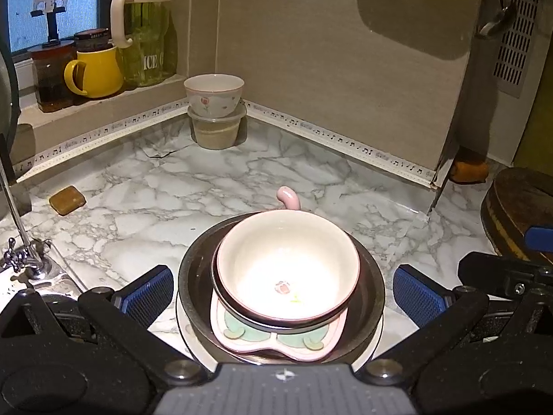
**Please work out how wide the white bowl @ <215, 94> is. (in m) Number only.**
0.096

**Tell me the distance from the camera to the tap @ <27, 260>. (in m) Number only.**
0.343

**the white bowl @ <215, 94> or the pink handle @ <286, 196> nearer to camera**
pink handle

